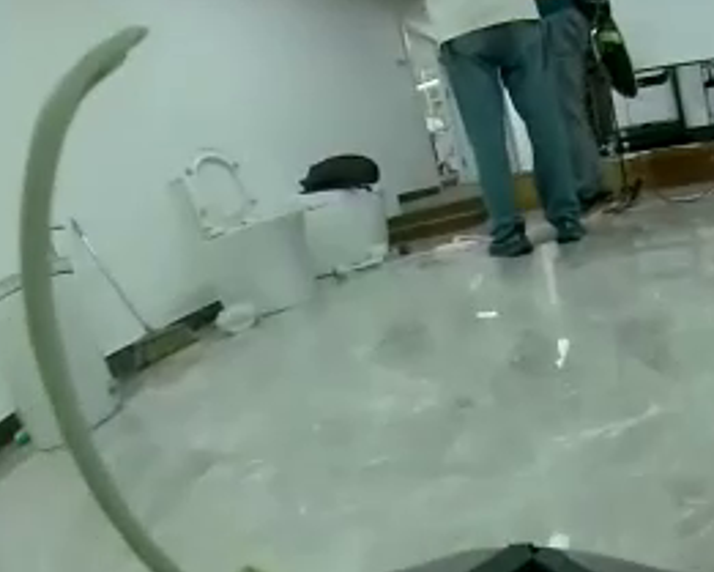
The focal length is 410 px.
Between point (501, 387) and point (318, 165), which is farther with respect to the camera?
point (318, 165)

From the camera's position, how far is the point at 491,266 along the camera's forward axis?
4.529 feet

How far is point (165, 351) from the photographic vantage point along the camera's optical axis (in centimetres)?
192.9

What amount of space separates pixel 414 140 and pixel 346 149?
44.19 inches

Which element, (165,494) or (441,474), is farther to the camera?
(165,494)

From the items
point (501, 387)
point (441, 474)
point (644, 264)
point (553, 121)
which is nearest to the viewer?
point (441, 474)

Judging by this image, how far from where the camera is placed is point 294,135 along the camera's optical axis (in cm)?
314.4

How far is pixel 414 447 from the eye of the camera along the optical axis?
49.2 centimetres

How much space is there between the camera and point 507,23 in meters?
1.266

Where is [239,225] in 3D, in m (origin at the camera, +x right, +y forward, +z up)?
(-0.564, 2.132, 0.286)

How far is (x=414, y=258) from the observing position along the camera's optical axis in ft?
6.928

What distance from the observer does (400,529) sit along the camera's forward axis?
36.3 centimetres

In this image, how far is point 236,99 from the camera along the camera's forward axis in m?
2.796

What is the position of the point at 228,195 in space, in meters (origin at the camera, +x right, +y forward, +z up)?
(-0.618, 2.114, 0.424)

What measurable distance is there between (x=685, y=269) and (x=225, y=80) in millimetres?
2847

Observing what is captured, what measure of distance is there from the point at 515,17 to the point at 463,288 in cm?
94.9

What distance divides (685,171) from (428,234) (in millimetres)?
1965

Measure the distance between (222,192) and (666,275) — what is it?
6.309 feet

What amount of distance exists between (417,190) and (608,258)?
342.3cm

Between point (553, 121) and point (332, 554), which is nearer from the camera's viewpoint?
point (332, 554)

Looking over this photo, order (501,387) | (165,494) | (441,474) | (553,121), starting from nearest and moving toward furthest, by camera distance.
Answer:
(441,474)
(501,387)
(165,494)
(553,121)

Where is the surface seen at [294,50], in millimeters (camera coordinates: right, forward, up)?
(-570, 3198, 1763)

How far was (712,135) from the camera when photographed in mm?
2215
